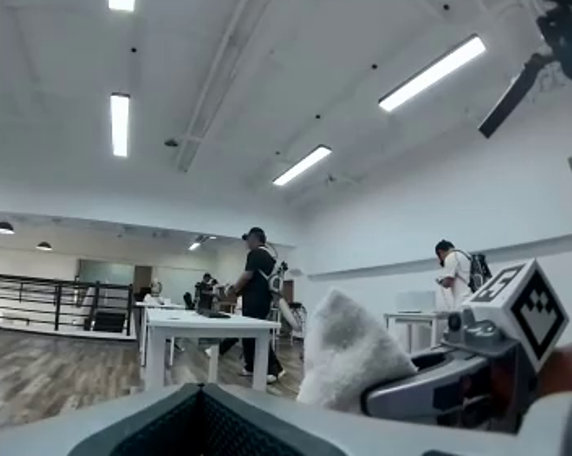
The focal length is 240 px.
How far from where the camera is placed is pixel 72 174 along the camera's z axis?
3.358m

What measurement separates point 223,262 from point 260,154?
8.615 ft

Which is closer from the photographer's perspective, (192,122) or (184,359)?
(184,359)

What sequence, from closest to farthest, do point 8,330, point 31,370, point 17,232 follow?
point 31,370, point 8,330, point 17,232

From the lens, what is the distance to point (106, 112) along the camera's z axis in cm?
302.2

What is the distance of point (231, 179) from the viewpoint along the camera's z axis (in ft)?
17.265

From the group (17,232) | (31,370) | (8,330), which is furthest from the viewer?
(17,232)

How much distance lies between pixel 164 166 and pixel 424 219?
4.564 metres

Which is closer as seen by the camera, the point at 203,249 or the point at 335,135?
the point at 335,135

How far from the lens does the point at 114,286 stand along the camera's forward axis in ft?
11.586

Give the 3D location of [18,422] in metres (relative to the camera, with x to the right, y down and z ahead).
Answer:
(-1.407, 1.086, 0.548)

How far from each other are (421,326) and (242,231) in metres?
3.608

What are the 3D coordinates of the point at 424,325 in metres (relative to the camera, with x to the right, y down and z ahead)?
(2.140, 1.338, 3.539)

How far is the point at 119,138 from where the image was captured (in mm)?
2583

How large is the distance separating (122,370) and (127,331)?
201.9 centimetres

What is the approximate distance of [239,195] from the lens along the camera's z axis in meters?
5.279

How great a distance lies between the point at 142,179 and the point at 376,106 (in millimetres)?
4046

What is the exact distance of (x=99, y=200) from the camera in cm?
357.5

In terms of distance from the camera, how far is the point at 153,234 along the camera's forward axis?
4964 mm

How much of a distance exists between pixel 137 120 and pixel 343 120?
10.268ft

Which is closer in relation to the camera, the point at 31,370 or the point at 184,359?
the point at 31,370

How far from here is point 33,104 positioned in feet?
7.726

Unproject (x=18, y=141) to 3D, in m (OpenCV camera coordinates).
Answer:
(-4.679, -1.942, 2.786)
